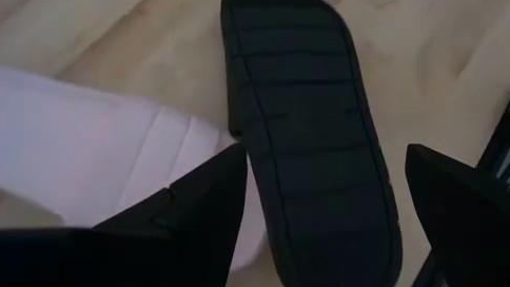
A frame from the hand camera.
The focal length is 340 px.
[request] Need the left-right offset of the pink slide at (81, 148) wrt the fingertips.
A) 6.1 inches to the left B) 6.1 inches to the right
[reply] A
[request] How far is it, along the gripper's heading, from the fingertips to the pink slide at (81, 148)?
A) 4.2 inches B) 6.6 inches
[reply] A
[request] is it lined up with the sole-up black slide at (299, 116) within 0.6 inches or not
A) No B) Yes
[reply] A
